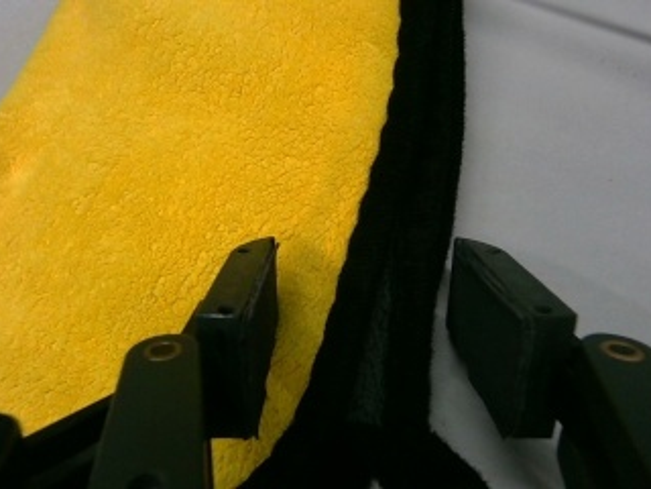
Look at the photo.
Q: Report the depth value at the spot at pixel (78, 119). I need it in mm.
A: 164 mm.
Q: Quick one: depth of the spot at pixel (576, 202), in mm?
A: 117 mm.
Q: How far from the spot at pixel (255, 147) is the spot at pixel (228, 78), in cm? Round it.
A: 4 cm.
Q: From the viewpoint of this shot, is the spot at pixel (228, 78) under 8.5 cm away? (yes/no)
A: No.
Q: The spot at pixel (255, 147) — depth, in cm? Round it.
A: 14 cm.
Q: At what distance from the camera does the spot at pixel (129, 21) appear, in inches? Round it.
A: 7 in.
